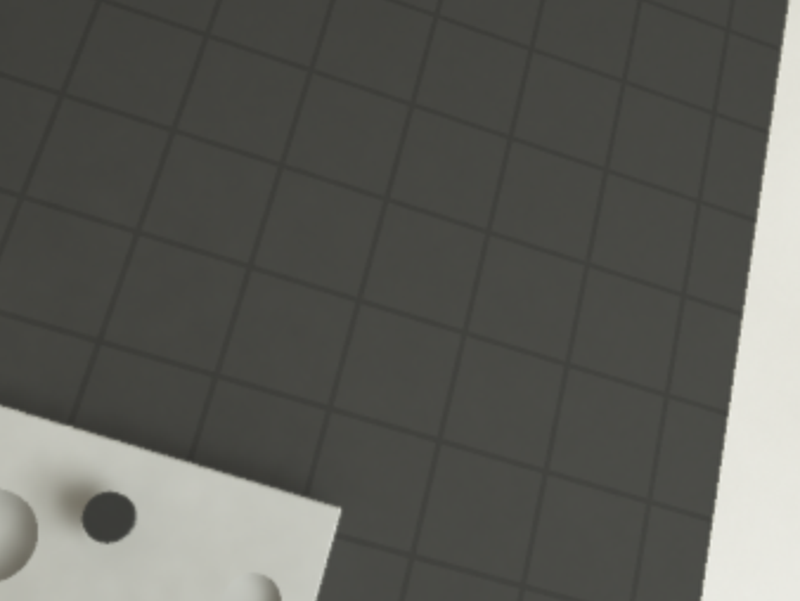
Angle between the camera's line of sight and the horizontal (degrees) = 70
